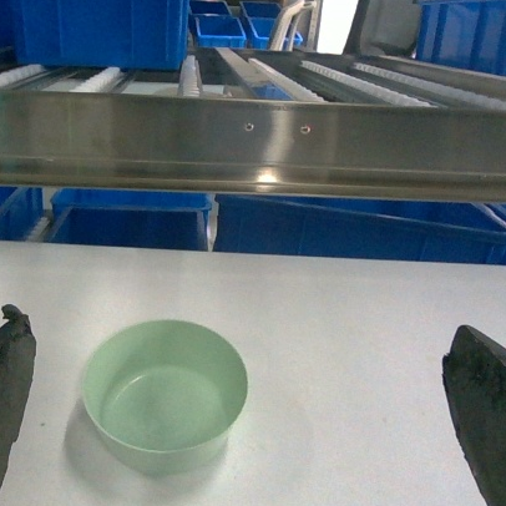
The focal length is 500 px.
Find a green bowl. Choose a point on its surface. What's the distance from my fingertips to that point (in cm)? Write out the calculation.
Where the fingertips would meet: pixel (241, 334), depth: about 10.1 cm
Green bowl: pixel (166, 383), depth: about 41.0 cm
Ahead = object depth - fingertip depth = 41.0 - 10.1 = 30.9 cm
Right of the fingertips: about -3.4 cm
Down from the fingertips: about 11.1 cm
Straight-line distance = sqrt(ahead^2 + right^2 + down^2) = sqrt(30.9^2 + (-3.4)^2 + 11.1^2) = 33.0 cm
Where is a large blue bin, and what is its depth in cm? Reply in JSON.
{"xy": [429, 231], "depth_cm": 80.6}
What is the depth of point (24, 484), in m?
0.330
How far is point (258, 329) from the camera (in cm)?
47.4
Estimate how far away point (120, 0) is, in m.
0.928
